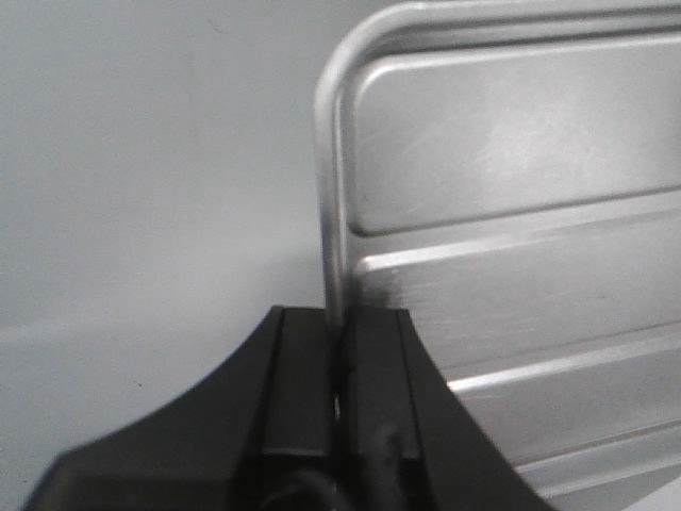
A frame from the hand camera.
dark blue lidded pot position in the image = Not visible
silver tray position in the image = (511, 213)
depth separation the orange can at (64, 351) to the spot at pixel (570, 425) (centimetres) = No orange can in this image
